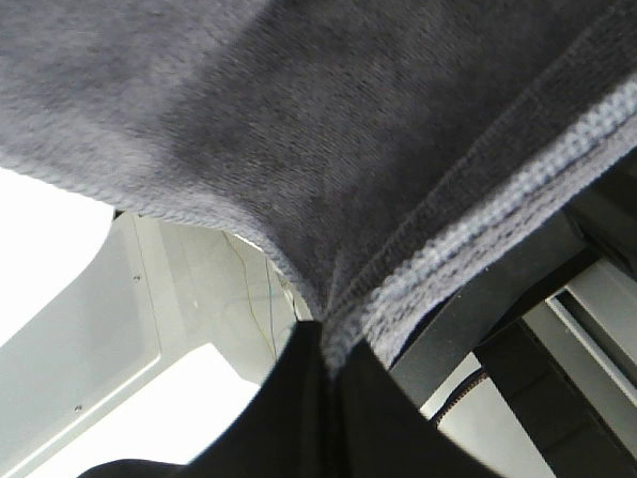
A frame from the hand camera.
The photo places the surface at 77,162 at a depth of 12.8 cm.
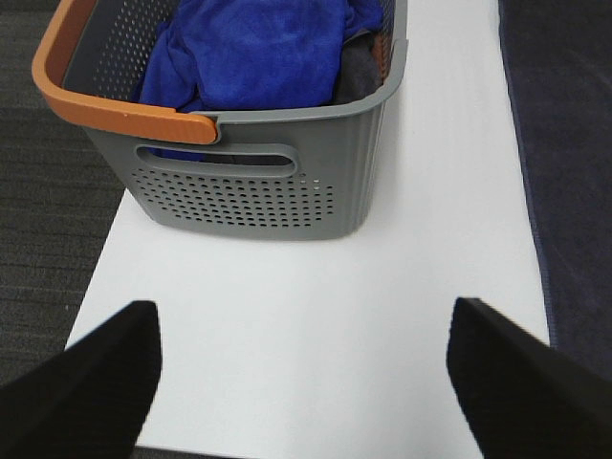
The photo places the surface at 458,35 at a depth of 61.4 cm.
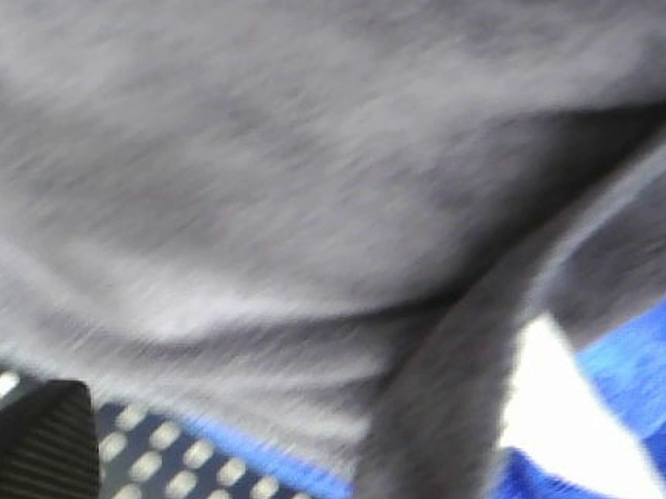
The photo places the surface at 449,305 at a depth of 13.4 cm.
